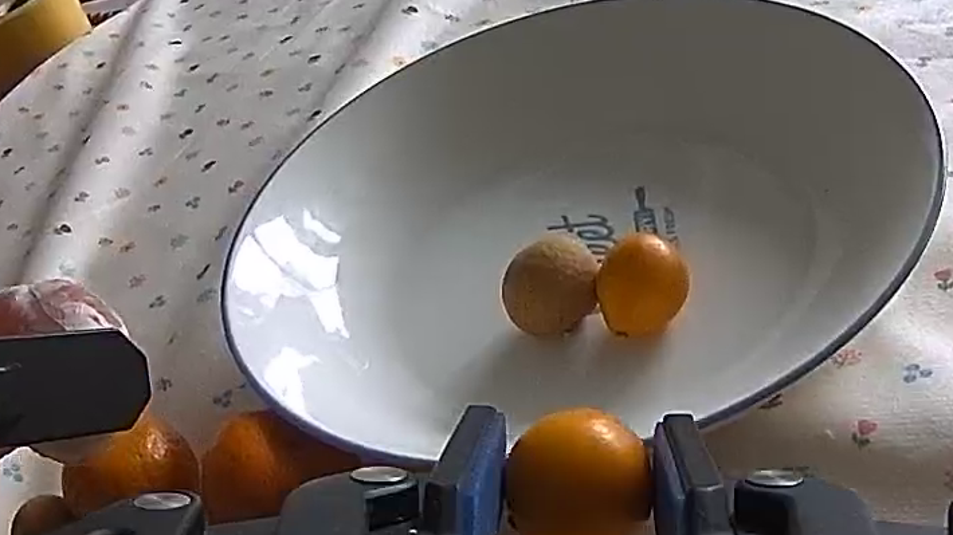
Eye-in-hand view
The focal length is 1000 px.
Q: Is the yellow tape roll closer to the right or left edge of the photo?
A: Left.
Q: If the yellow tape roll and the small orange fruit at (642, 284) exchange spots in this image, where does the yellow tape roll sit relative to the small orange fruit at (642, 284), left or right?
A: Right.
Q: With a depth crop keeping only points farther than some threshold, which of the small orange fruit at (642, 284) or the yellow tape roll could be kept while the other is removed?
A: The yellow tape roll.
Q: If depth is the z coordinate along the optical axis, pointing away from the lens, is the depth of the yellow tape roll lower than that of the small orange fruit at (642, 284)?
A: No.
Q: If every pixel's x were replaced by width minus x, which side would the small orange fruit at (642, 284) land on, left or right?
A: Left.
